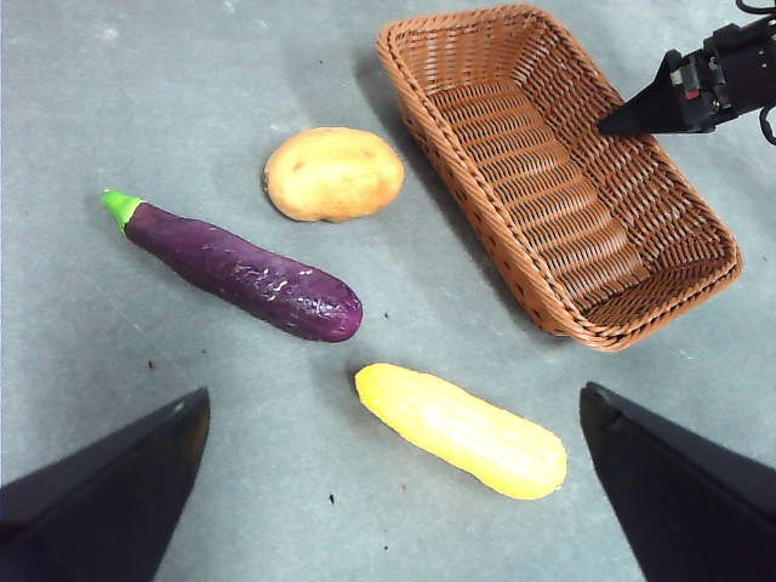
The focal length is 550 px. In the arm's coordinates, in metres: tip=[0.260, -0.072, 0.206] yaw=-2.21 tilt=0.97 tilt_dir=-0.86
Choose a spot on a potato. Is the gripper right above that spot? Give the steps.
Potato: pixel (332, 173)
Going straight down, the gripper lands at: (284, 539)
Gap right in the picture ≈ -0.001 m
Gap up in the picture ≈ 0.209 m
Picture right, in the arm's axes = (cos(yaw), sin(yaw)) = (cos(-2.21), sin(-2.21)) = (-0.597, -0.803)
Picture up, in the arm's axes = (-sin(yaw), cos(yaw)) = (0.803, -0.597)
Move = gap right × picture right + gap up × picture up = -0.001 × (-0.597, -0.803) + 0.209 × (0.803, -0.597) = (0.168, -0.124) m
Target = tip + move = (0.260, -0.072) + (0.168, -0.124) = (0.428, -0.196) m
Length of the move = √(0.168² + (-0.124)²) = 0.209 m
Lined up (within 0.02 m)? 0.209 ≥ 0.02, so no
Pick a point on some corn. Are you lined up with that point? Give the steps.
Corn: pixel (460, 431)
Going straight down, the gripper lands at: (284, 539)
Gap right in the picture ≈ 0.085 m
Gap up in the picture ≈ 0.053 m
Picture right, in the arm's axes = (cos(yaw), sin(yaw)) = (cos(-2.21), sin(-2.21)) = (-0.597, -0.803)
Picture up, in the arm's axes = (-sin(yaw), cos(yaw)) = (0.803, -0.597)
Move = gap right × picture right + gap up × picture up = 0.085 × (-0.597, -0.803) + 0.053 × (0.803, -0.597) = (-0.008, -0.100) m
Target = tip + move = (0.260, -0.072) + (-0.008, -0.100) = (0.252, -0.172) m
Length of the move = √((-0.008)² + (-0.100)²) = 0.100 m
Lined up (within 0.02 m)? 0.100 ≥ 0.02, so no
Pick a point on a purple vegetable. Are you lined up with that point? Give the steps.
Purple vegetable: pixel (243, 270)
Going straight down, the gripper lands at: (284, 539)
Gap right in the picture ≈ -0.045 m
Gap up in the picture ≈ 0.132 m
Picture right, in the arm's axes = (cos(yaw), sin(yaw)) = (cos(-2.21), sin(-2.21)) = (-0.597, -0.803)
Picture up, in the arm's axes = (-sin(yaw), cos(yaw)) = (0.803, -0.597)
Move = gap right × picture right + gap up × picture up = -0.045 × (-0.597, -0.803) + 0.132 × (0.803, -0.597) = (0.133, -0.043) m
Target = tip + move = (0.260, -0.072) + (0.133, -0.043) = (0.393, -0.115) m
Length of the move = √(0.133² + (-0.043)²) = 0.140 m
Lined up (within 0.02 m)? 0.140 ≥ 0.02, so no
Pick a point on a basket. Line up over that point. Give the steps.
Basket: pixel (448, 158)
Going straight down, the gripper lands at: (284, 539)
Gap right in the picture ≈ 0.077 m
Gap up in the picture ≈ 0.238 m
Picture right, in the arm's axes = (cos(yaw), sin(yaw)) = (cos(-2.21), sin(-2.21)) = (-0.597, -0.803)
Picture up, in the arm's axes = (-sin(yaw), cos(yaw)) = (0.803, -0.597)
Move = gap right × picture right + gap up × picture up = 0.077 × (-0.597, -0.803) + 0.238 × (0.803, -0.597) = (0.145, -0.204) m
Target = tip + move = (0.260, -0.072) + (0.145, -0.204) = (0.405, -0.276) m
Length of the move = √(0.145² + (-0.204)²) = 0.250 m
Lined up before moving (within 0.02 m)? 0.250 ≥ 0.02, so no
